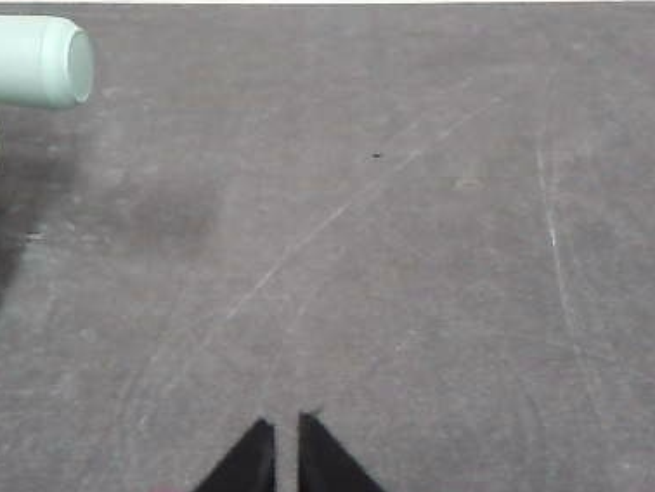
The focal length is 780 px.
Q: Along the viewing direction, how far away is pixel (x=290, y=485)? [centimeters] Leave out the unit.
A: 25.5
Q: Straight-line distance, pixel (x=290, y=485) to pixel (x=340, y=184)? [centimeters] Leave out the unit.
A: 20.3
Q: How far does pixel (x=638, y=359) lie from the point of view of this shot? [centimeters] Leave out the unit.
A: 31.4
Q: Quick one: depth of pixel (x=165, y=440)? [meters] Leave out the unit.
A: 0.268
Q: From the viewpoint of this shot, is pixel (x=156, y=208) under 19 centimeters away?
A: No
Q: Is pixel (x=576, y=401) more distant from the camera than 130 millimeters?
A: Yes
